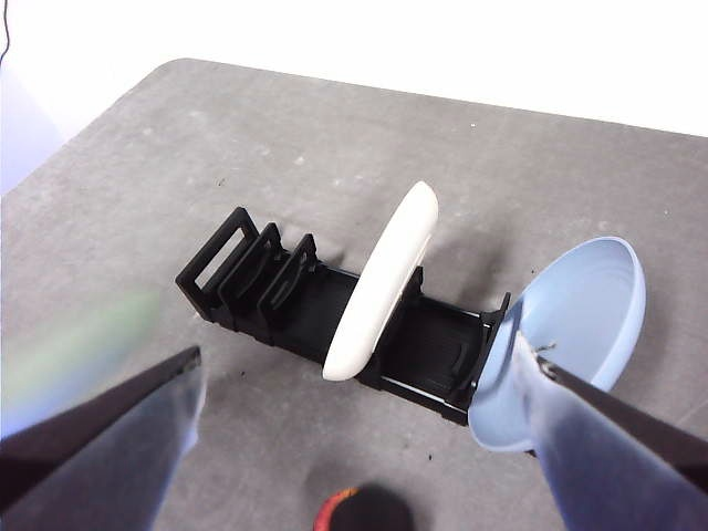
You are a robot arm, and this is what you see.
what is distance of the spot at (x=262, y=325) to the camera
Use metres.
0.539 metres
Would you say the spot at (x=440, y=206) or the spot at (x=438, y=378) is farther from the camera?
The spot at (x=440, y=206)
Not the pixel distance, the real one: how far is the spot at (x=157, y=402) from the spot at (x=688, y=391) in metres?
0.503 metres
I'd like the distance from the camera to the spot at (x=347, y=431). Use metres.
0.483 metres
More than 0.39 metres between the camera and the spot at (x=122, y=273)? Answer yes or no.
Yes
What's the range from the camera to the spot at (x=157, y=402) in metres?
0.101 metres
